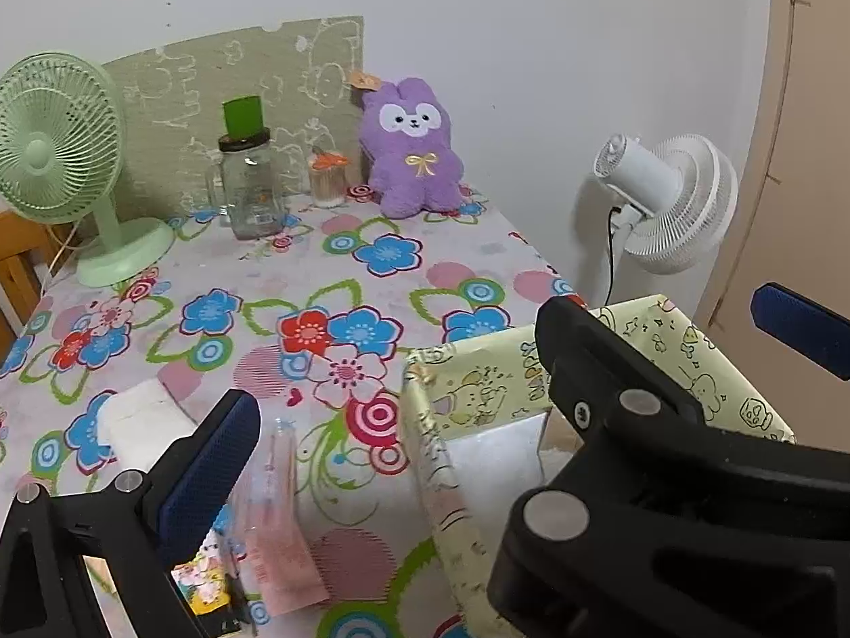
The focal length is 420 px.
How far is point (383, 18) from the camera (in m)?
0.561
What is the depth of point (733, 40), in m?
0.740
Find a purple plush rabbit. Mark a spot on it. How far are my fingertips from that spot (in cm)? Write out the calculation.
Where the fingertips would meet: pixel (429, 383), depth: about 13.1 cm
Purple plush rabbit: pixel (405, 132), depth: about 56.6 cm
Forward = object depth - fingertip depth = 56.6 - 13.1 = 43.5 cm
Right of the fingertips: about -3.5 cm
Down from the fingertips: about -23.6 cm
Distance = sqrt(forward^2 + right^2 + down^2) = sqrt(43.5^2 + (-3.5)^2 + (-23.6)^2) = 49.6 cm
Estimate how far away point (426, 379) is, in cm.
22.8
